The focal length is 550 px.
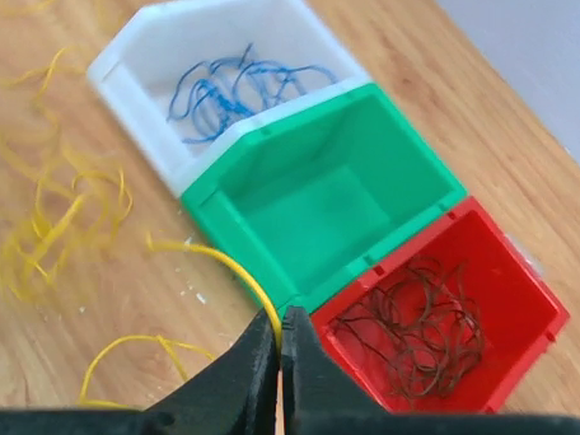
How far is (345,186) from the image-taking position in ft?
1.598

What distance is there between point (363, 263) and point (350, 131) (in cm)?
15.4

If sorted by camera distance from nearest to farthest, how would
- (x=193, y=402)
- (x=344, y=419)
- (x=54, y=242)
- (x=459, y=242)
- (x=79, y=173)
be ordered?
(x=344, y=419)
(x=193, y=402)
(x=54, y=242)
(x=79, y=173)
(x=459, y=242)

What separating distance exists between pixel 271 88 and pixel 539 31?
0.347 metres

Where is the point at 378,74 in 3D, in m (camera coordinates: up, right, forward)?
(0.152, 0.095, 0.590)

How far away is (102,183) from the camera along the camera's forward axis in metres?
0.404

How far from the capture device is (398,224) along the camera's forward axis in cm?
48.0

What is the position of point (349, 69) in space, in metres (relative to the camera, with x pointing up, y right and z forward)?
(0.120, 0.049, 0.452)

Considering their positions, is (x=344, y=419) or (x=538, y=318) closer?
(x=344, y=419)

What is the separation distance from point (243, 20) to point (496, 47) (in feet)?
1.182

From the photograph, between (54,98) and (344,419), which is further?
(54,98)

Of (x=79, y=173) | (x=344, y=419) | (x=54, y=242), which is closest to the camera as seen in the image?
(x=344, y=419)

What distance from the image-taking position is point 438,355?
0.428 m

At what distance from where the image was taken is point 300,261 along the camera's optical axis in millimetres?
432

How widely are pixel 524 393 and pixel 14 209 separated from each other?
1.375ft

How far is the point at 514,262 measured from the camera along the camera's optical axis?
41.0 centimetres

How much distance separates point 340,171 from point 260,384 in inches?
16.23

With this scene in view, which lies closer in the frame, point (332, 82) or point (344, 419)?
point (344, 419)

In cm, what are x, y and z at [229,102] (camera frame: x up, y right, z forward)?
(9.6, -5.0, 46.9)

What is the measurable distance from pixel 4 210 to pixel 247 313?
17.7cm

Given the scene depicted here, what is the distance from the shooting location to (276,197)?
452mm

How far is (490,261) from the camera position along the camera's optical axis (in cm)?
42.5

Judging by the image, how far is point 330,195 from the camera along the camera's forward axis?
1.562 feet
